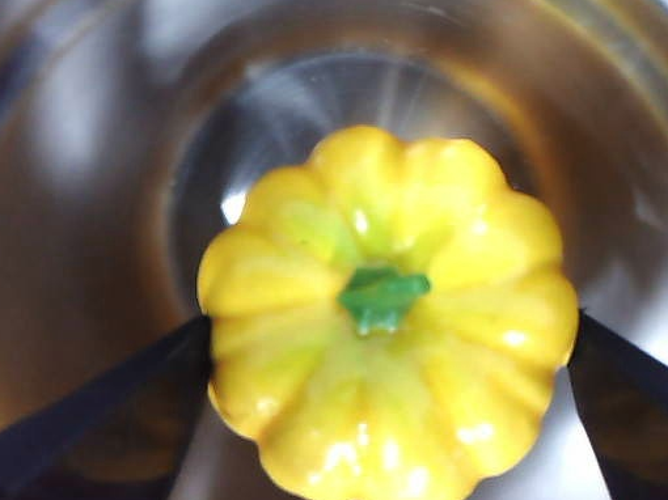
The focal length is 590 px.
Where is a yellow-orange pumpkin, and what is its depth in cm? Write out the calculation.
Location: (384, 312)
Opposite edges: (211, 317), (576, 317)
Apparent span = 576 - 211 = 365 px
Actual span ≈ 6.4 cm
Distance from the camera = focal length * actual span / apparent span = 590 * 6.4 / 365 = 10.3 cm
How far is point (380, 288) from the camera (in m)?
0.097
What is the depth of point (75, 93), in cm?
12.6
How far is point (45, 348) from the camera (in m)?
0.132
